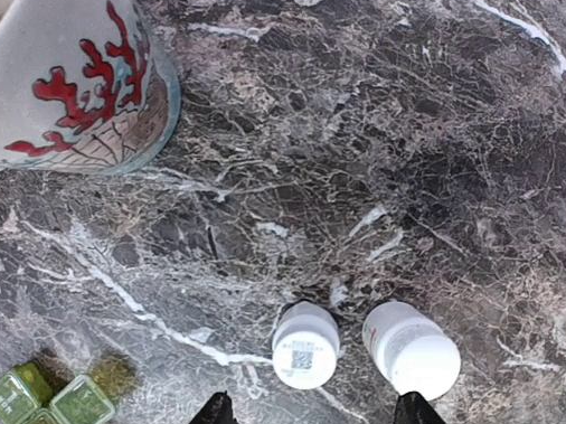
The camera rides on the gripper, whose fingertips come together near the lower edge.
how far r the fingers from the bottle at <408, 347>
Give it in inches.
About 2.2 inches from the bottle at <408, 347>.
Does the robot need to move its hand up or down, as its camera sees things, to point at the green pill organizer at <20, 392>?
That's a move down.
how much left or right till im lined up with the green pill organizer at <20, 392>
Give it in inches.
About 6.7 inches to the left.
How far must I push the gripper forward so the fingertips line up with the green pill organizer at <20, 392>, in inches?
I'd say 1.5 inches.
